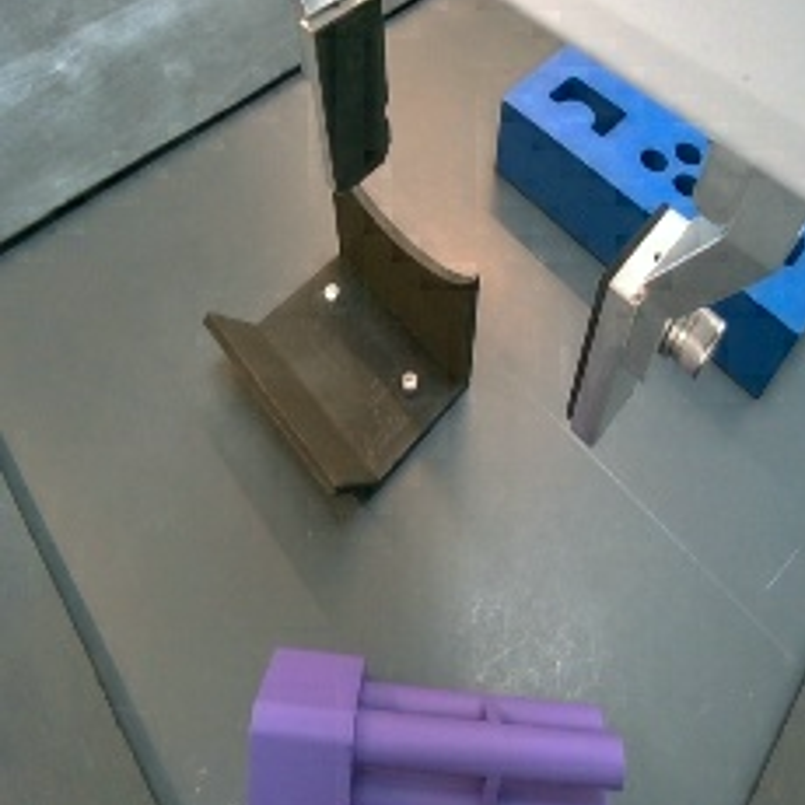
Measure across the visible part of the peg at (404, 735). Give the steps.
Actual span ≈ 14.6 cm
Edge pixels: (250, 735), (614, 735)
Span in the image = 614 − 250 = 364 px
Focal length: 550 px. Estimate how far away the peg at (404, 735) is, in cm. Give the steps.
Depth = focal length × actual span ÷ span in the image = 550 × 14.6 ÷ 364 = 22.1 cm
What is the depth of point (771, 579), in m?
0.292
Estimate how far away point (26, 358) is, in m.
0.346
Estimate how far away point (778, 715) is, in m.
0.262
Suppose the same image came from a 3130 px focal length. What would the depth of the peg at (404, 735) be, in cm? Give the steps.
Depth = focal length × actual span ÷ span in the image = 3130 × 14.6 ÷ 364 = 125.5 cm
